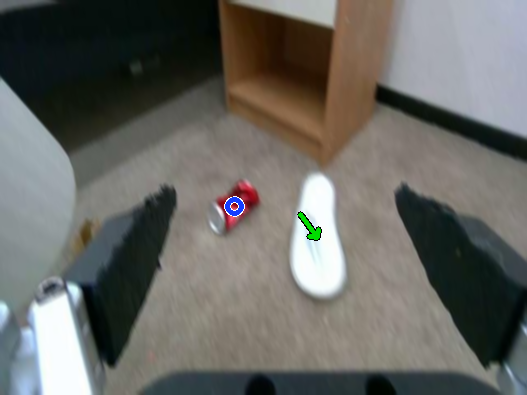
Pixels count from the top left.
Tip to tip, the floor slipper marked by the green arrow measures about 24.3 cm.
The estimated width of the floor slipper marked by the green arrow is 10.1 cm.
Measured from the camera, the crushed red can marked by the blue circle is 60.0 cm away.
